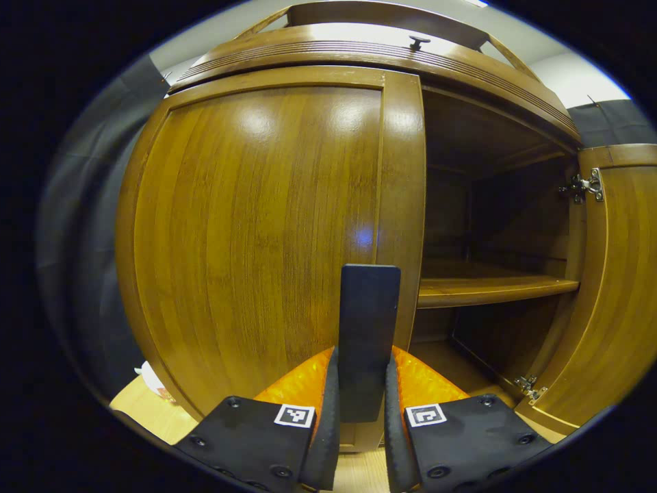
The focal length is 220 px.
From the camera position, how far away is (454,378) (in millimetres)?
341

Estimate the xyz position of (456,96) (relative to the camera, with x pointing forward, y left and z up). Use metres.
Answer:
(0.142, -0.119, 0.174)

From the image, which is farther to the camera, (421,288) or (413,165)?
(421,288)

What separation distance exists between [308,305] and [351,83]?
200mm

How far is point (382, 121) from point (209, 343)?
0.822 ft

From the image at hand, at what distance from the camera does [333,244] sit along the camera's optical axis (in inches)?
5.82

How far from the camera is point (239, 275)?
153mm

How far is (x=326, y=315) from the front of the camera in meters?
0.153

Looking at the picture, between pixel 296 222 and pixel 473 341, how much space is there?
0.537 metres

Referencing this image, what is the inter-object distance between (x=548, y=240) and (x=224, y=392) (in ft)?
1.633

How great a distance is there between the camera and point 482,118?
169 millimetres

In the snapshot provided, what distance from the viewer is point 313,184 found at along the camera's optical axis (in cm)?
14.5

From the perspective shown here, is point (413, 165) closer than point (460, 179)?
Yes

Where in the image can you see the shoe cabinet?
(362, 51)

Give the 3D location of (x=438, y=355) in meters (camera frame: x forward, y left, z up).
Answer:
(0.451, -0.274, -0.323)

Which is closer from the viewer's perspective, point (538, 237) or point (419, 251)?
point (419, 251)

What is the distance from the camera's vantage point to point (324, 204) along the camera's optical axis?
146 mm

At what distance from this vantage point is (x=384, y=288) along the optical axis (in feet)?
0.358
